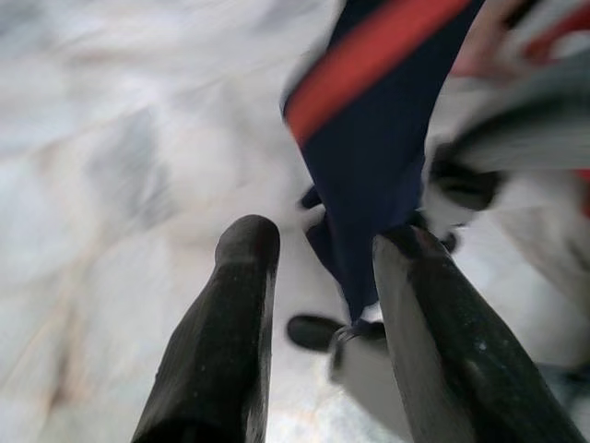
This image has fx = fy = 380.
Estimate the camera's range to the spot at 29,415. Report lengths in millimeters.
663 mm
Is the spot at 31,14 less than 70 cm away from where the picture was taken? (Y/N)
N
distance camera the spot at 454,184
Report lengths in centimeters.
44.8 cm
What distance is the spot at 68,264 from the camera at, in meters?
0.719 m
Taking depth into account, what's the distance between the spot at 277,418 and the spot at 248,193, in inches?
17.1 in
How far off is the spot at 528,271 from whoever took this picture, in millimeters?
829 mm
